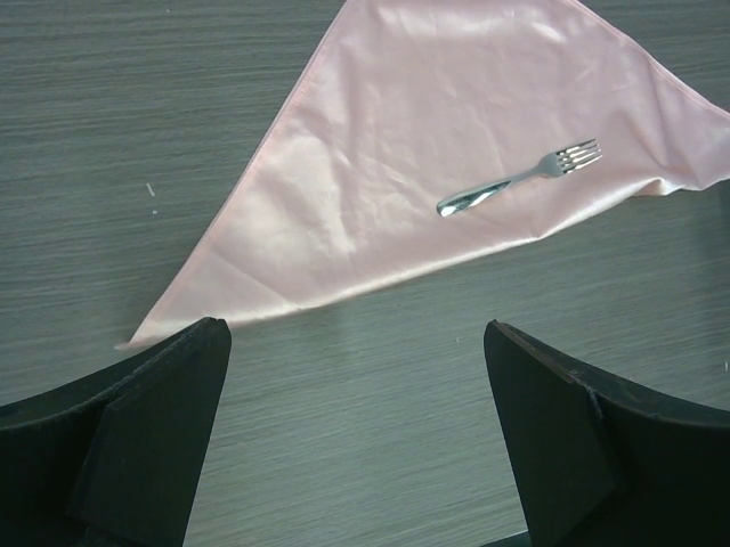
Input: How far is the spot at pixel (585, 141) beyond the spot at pixel (226, 431) as seen from the camera? Reply in plain English.
Output: It's 7.8 centimetres deeper.
Input: depth of the spot at pixel (653, 133) relative to the spot at pixel (601, 470), how much more
Reply in plain English.
Output: By about 36.0 centimetres.
Input: For this image, is the spot at pixel (476, 229) less than 60 centimetres away from the camera?
Output: Yes.
